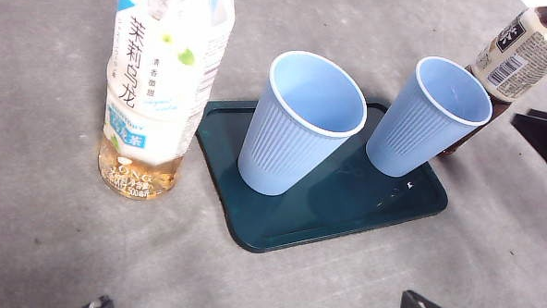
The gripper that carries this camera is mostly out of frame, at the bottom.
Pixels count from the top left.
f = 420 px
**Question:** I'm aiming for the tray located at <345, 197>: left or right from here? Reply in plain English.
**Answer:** To line up with the tray located at <345, 197>, the gripper must shift right.

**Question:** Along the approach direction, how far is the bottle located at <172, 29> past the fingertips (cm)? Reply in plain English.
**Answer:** The forward distance from the fingertips along the approach axis to the bottle located at <172, 29> is 12.3 cm.

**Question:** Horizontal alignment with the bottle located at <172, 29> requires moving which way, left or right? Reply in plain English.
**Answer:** In this image, the bottle located at <172, 29> sits on the gripper's left.

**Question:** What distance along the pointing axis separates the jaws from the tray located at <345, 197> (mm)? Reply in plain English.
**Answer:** Measured along the approach axis, the fingertips are short of the tray located at <345, 197> by 295 mm.

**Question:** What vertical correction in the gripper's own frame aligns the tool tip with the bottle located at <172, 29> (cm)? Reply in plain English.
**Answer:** In the gripper's own frame, the vertical correction needed to align with the bottle located at <172, 29> is 8.0 cm up.

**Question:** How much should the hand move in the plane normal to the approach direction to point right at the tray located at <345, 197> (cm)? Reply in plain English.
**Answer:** Aligning the claw with the tray located at <345, 197> in gripper coordinates takes 8.7 cm right and 7.0 cm down.

